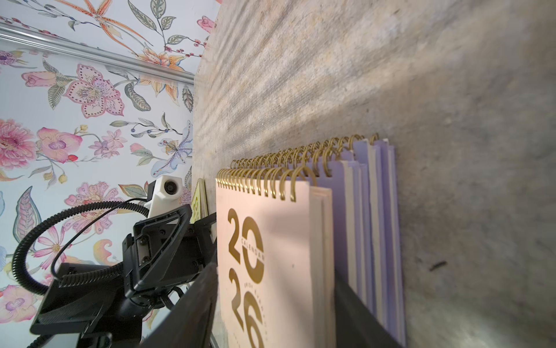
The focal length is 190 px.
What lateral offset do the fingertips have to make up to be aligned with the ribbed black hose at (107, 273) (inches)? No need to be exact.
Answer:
8 inches to the left
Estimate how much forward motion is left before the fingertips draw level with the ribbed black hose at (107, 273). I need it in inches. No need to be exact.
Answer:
4 inches
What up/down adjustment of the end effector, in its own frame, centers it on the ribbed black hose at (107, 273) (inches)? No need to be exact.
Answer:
5 inches down
